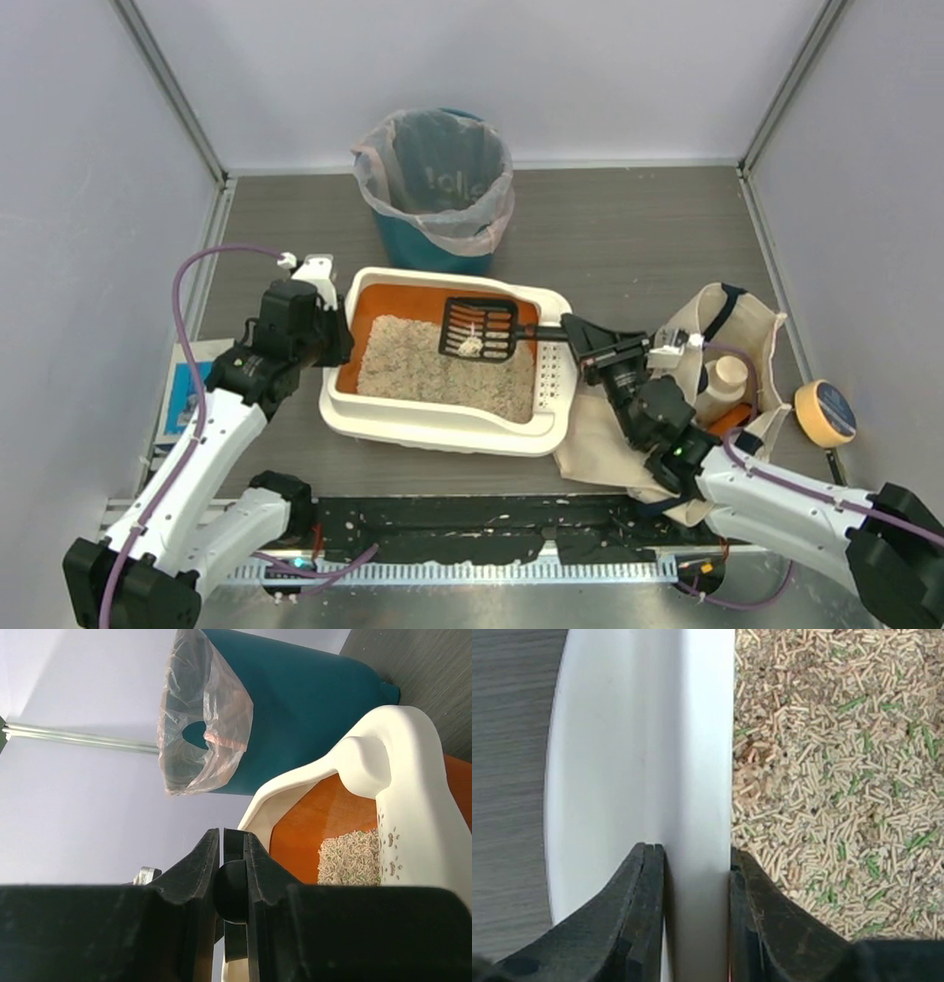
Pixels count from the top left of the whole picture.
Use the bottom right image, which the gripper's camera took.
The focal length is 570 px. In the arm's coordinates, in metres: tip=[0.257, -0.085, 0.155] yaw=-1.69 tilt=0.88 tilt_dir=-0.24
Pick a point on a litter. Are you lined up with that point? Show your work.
Litter: at (924, 742)
Spot straight below the gripper: (694, 859)
Offset right in the image ≈ 0.137 m
Offset up in the image ≈ 0.042 m
Image right, in the arm's axes = (cos(yaw), sin(yaw)) = (cos(-1.69), sin(-1.69)) = (-0.119, -0.993)
Image up, in the arm's axes = (-sin(yaw), cos(yaw)) = (0.993, -0.119)
Move = offset right × image right + offset up × image up = 0.137 × (-0.119, -0.993) + 0.042 × (0.993, -0.119) = (0.025, -0.141) m
New position = tip + move = (0.257, -0.085) + (0.025, -0.141) = (0.282, -0.226) m
Length of the move = √(0.025² + (-0.141)²) = 0.143 m
Lined up (within 0.02 m)? 0.143 ≥ 0.02, so no
